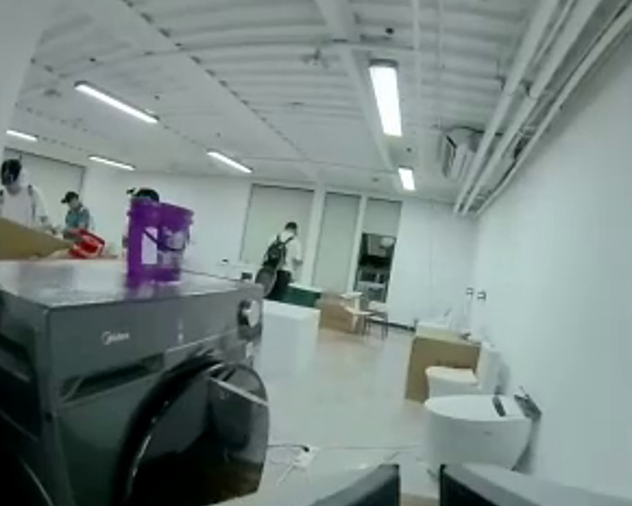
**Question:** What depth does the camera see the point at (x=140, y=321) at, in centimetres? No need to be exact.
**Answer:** 51 cm

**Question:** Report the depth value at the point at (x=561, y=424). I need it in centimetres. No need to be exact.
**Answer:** 116 cm

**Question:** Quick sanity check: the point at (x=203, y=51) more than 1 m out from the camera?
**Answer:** yes

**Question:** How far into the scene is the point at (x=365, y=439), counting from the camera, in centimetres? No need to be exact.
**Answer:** 204 cm

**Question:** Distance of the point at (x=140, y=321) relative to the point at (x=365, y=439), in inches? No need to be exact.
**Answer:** 79 in

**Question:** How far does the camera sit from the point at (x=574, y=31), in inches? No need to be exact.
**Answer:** 45 in

